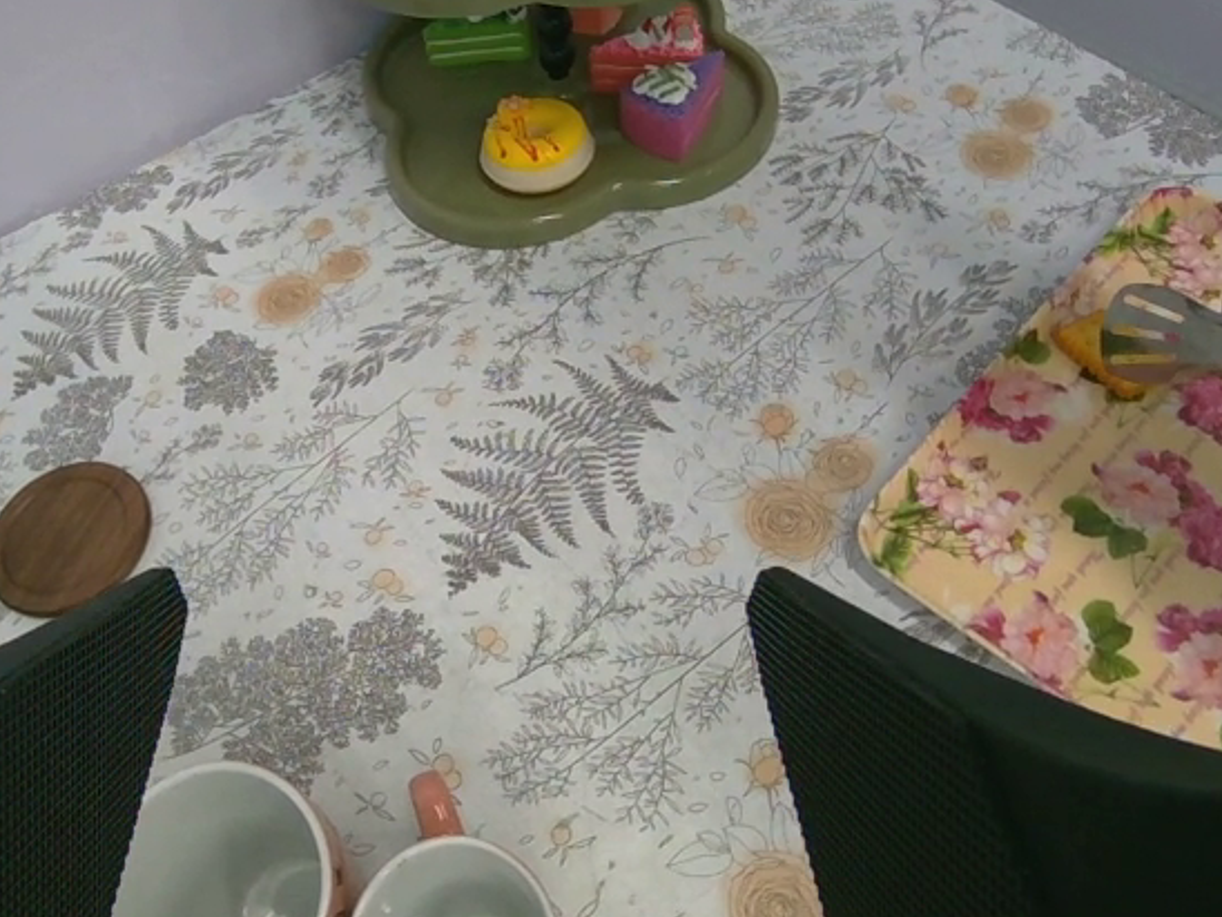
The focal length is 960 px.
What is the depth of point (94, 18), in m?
0.587
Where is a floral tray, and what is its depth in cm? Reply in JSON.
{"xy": [1165, 538], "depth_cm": 42.0}
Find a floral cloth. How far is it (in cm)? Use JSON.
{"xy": [482, 454], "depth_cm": 49.8}
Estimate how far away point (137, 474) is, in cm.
52.2
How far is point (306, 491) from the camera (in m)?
0.500
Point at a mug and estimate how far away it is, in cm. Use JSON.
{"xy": [233, 904], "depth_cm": 37.7}
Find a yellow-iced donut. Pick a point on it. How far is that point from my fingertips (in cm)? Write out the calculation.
Where the fingertips would meet: pixel (470, 581), depth ≈ 14.9 cm
Yellow-iced donut: pixel (536, 146), depth ≈ 57.0 cm
Ahead = object depth - fingertip depth = 57.0 - 14.9 = 42.1 cm
Right of the fingertips ≈ 3.3 cm
Down from the fingertips ≈ -20.5 cm
Total distance = √(ahead² + right² + down²) = √(42.1² + 3.3² + (-20.5)²) = 46.9 cm
